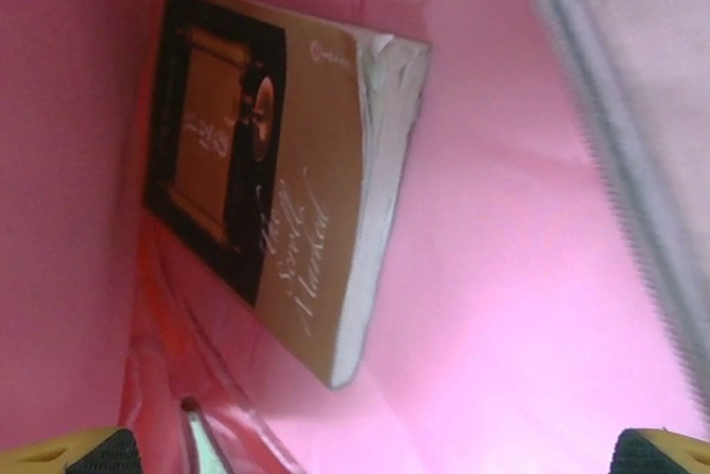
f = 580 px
toward the book at pixel 283,110, the camera-relative depth direction for the bag at pixel 627,134: farther
To line up with the book at pixel 283,110, the gripper should sidestep left.
direction to move the bag at pixel 627,134 to reach the book at pixel 283,110, left or right: left
